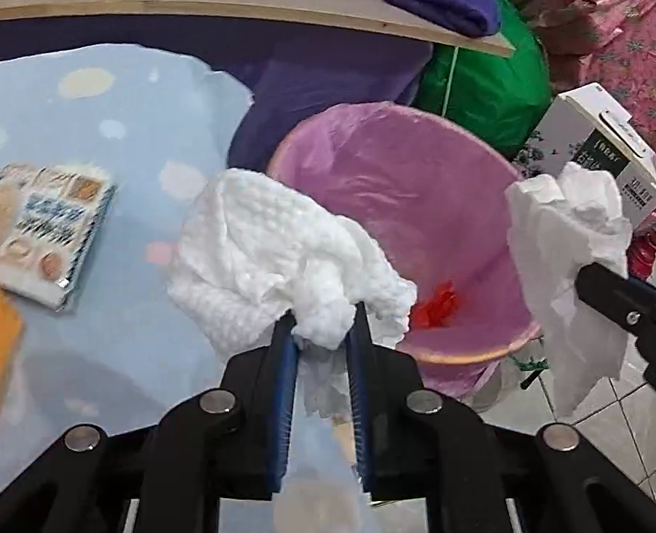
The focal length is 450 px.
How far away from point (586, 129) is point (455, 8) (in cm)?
35.2

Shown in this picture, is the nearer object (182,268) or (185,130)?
(182,268)

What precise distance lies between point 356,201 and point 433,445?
15.65 inches

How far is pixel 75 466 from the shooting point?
0.196 feet

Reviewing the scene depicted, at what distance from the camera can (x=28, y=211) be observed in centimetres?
23.6

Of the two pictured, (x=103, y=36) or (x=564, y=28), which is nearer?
(x=103, y=36)

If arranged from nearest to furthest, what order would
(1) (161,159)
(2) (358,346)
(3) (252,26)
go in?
(2) (358,346)
(1) (161,159)
(3) (252,26)

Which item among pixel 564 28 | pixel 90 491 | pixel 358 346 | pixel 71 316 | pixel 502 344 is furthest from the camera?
pixel 564 28

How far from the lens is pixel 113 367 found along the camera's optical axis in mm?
228

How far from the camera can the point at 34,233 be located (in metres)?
0.231

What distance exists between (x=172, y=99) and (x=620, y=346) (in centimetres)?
37.4

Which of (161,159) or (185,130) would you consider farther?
(185,130)

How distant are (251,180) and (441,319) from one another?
0.352 m

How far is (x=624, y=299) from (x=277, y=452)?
0.151 meters

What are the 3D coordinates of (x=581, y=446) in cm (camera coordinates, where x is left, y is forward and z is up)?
(-4.3, 6.4, -3.3)

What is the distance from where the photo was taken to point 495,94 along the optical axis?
699 mm

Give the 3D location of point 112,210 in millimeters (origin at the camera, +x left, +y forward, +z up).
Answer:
(147, 278, 34)

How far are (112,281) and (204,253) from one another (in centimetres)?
14.3

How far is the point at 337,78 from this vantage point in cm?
64.1

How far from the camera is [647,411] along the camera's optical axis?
122.0cm

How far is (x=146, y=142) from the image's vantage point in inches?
12.54

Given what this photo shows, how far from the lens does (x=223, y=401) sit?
3.10 inches

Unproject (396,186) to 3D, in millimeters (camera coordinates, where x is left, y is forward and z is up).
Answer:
(-71, 451, 81)
